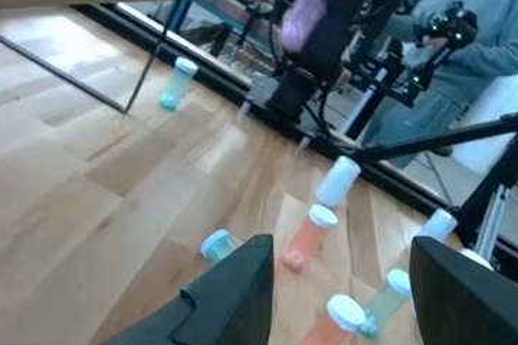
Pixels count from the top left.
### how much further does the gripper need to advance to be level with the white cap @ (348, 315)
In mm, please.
162 millimeters

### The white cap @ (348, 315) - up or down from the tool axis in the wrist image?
down

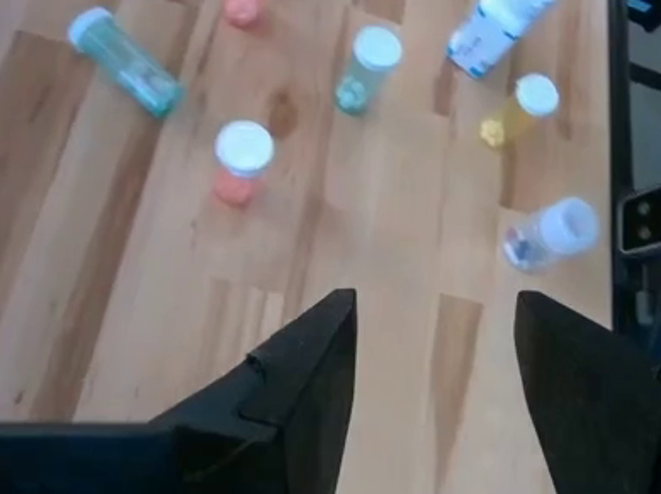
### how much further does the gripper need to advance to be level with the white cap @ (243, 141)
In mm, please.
169 millimeters

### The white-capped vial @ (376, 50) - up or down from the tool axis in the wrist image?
up

